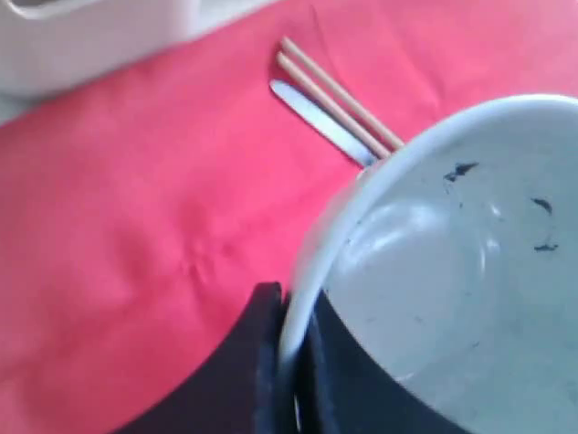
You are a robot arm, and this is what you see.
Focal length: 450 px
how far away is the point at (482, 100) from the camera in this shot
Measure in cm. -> 37 centimeters
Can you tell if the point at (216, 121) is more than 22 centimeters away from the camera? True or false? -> true
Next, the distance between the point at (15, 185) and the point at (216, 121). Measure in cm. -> 13 centimeters
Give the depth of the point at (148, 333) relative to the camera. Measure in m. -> 0.28 meters
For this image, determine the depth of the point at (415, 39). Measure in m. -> 0.36 meters
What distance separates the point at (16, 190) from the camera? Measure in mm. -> 269 millimeters
